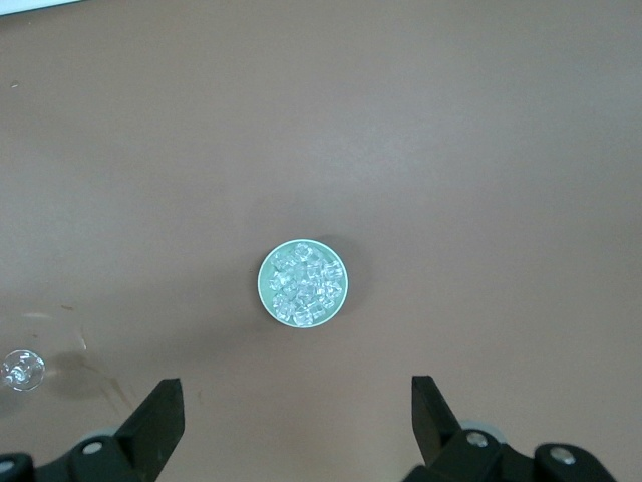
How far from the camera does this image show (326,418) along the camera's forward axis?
0.655 m

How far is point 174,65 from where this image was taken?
59.2 centimetres

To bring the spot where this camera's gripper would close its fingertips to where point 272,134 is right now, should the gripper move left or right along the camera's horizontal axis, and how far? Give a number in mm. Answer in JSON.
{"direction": "left", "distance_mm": 69}

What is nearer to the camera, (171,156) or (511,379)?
(171,156)

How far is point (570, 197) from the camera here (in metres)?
0.620

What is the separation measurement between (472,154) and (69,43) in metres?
0.645

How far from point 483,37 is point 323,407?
0.644 m

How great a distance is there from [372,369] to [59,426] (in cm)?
53.9

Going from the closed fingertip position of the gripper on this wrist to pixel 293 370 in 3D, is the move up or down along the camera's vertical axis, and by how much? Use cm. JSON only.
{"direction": "down", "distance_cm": 15.2}

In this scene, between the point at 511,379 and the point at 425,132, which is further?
the point at 511,379

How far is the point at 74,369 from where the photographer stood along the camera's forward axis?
0.641 metres

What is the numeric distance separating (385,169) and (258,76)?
243mm

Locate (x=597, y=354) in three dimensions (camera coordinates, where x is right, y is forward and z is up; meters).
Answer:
(0.463, 0.649, -0.190)

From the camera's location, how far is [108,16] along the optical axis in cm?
58.3

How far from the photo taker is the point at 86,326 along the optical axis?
634mm

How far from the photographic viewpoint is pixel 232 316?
2.082 ft

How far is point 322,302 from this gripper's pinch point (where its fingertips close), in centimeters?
43.3

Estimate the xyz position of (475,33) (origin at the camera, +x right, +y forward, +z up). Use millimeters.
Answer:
(235, 592, 321)

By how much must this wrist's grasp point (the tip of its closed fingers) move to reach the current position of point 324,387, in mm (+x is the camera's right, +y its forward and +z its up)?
(13, 485, -182)

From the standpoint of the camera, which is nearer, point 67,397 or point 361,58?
point 361,58

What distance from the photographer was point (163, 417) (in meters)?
0.131

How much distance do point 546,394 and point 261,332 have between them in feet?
1.622

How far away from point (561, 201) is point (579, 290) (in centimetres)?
15.2

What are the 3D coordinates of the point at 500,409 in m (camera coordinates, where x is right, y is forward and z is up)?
(0.302, 0.657, -0.284)

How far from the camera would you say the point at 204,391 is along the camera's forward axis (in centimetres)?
64.8
